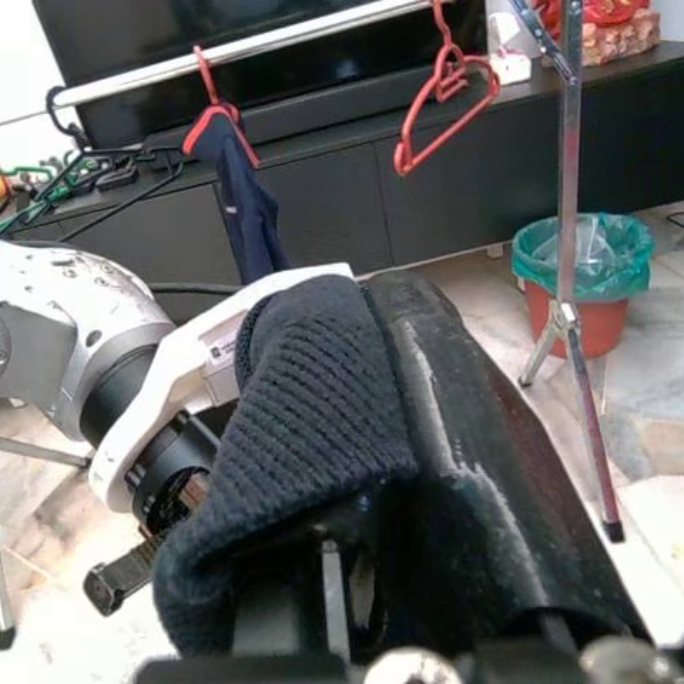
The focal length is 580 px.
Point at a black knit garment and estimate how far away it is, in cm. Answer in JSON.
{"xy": [314, 433], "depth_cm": 7.0}
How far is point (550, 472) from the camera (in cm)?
7.6
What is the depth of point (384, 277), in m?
0.097
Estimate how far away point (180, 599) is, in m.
0.071
